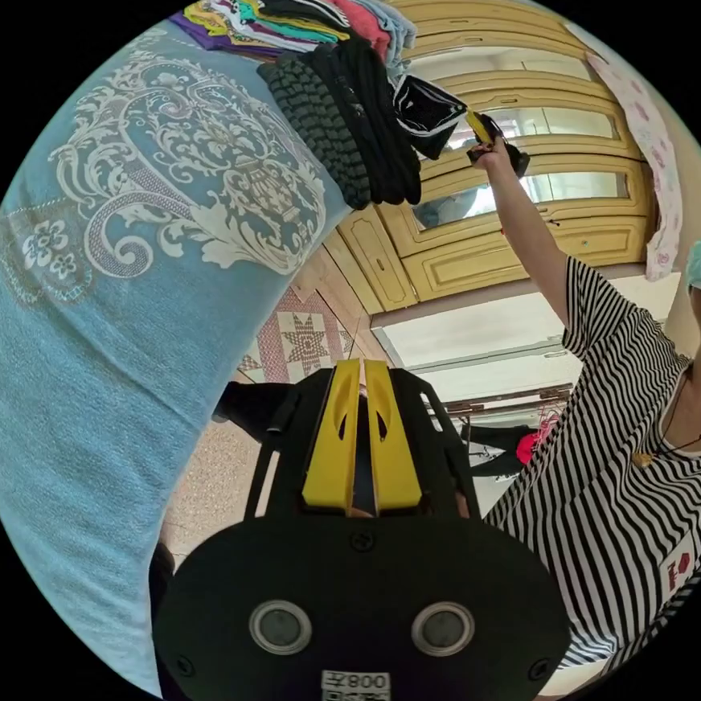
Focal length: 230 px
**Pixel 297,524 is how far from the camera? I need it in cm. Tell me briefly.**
It's roughly 4.7 cm from the lens.

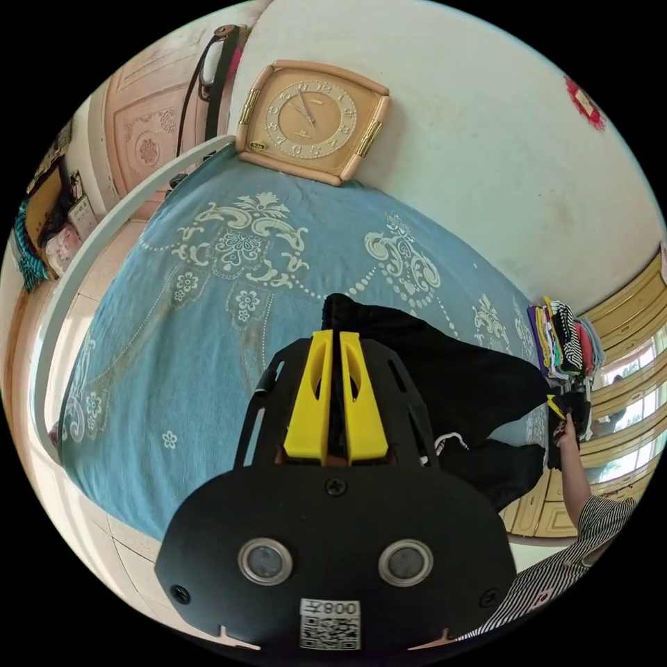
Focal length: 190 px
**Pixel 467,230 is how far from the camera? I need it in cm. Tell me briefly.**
It's roughly 56.2 cm from the lens.

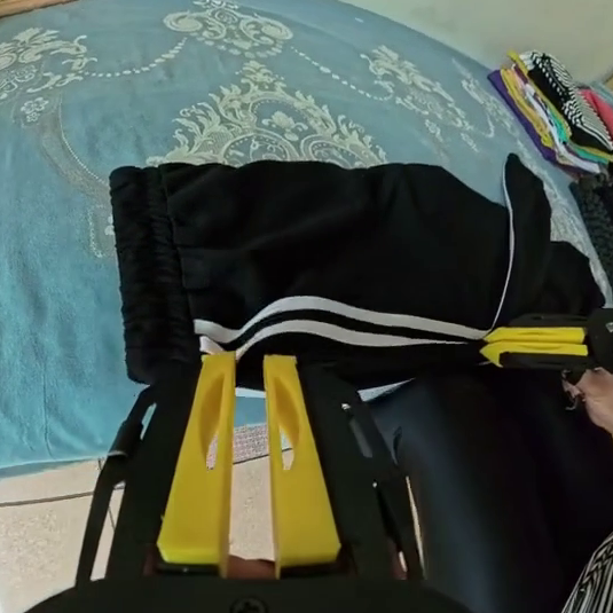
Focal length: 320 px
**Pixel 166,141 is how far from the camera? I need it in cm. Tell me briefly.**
It's roughly 28.5 cm from the lens.

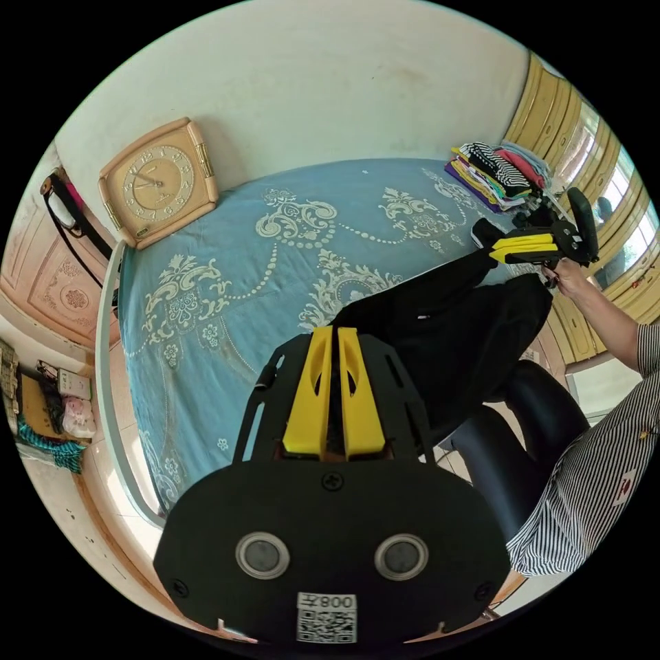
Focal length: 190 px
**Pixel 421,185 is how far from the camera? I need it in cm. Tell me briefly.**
It's roughly 54.9 cm from the lens.

